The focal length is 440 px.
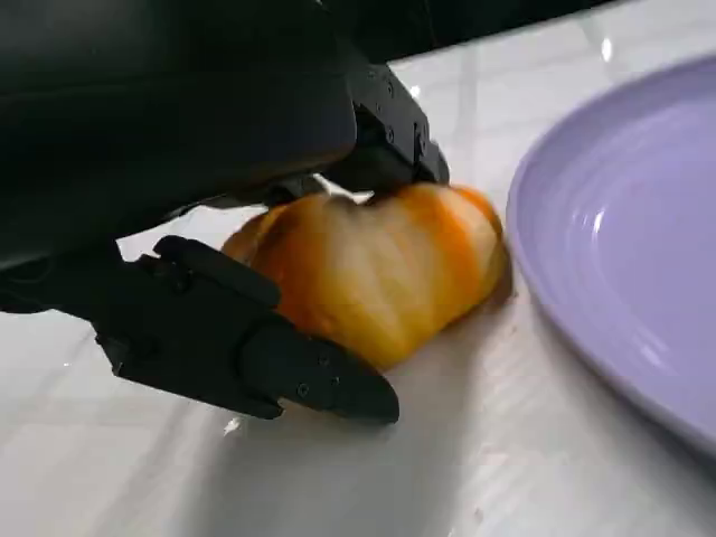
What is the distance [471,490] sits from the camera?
0.111m

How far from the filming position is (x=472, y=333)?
0.488ft

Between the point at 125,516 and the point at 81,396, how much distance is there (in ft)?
0.235

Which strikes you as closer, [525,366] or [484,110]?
[525,366]

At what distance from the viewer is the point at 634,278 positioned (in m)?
0.139

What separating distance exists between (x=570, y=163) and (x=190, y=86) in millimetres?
150

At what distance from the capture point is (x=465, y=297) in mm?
142

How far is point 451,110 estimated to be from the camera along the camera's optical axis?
29.2cm

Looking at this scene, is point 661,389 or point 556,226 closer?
point 661,389

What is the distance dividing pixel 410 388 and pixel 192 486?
74 mm

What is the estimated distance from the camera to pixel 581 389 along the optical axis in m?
0.122

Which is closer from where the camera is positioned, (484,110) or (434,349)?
(434,349)

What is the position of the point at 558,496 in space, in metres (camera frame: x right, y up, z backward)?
(0.047, -0.054, -0.104)

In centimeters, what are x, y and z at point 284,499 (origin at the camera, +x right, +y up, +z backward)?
(-2.3, -6.5, -12.4)

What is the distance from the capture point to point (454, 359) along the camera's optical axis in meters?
0.143

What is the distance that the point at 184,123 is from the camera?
2.54 inches

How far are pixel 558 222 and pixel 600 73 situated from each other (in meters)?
0.172

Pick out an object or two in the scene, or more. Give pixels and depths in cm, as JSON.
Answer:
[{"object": "plate", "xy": [627, 257], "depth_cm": 14.6}, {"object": "bread", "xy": [380, 270], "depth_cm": 12.6}]
